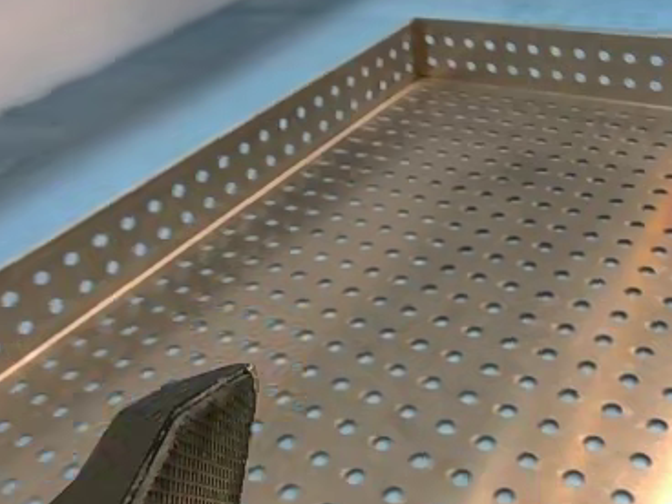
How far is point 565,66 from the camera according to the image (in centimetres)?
42.4

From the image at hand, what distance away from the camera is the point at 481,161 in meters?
0.38

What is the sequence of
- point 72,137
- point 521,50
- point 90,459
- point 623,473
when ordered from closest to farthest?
point 90,459 → point 623,473 → point 521,50 → point 72,137

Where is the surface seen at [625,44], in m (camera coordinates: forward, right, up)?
(0.394, 0.163, 0.117)

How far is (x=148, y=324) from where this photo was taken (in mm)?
319

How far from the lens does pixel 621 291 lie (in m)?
0.28

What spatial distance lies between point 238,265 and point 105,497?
27.1cm

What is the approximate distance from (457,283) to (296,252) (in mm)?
81

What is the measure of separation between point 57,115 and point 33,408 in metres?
0.34

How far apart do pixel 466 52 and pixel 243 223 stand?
0.20m

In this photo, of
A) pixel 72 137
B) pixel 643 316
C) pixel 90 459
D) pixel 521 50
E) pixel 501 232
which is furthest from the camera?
pixel 72 137

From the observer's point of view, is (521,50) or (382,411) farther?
(521,50)

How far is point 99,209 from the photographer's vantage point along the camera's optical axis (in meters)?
0.33

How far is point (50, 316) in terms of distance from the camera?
321mm

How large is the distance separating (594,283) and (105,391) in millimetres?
199

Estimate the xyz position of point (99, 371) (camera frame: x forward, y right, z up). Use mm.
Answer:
(300, -94, -48)

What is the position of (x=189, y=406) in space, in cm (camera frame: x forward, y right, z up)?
(8.7, -1.7, -1.8)

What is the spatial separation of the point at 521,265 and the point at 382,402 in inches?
3.63

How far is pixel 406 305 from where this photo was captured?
29.5 cm

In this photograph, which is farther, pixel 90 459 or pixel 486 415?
pixel 486 415

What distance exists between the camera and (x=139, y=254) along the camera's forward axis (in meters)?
0.35

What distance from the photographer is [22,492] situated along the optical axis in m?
0.25

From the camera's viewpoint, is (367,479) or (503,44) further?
(503,44)
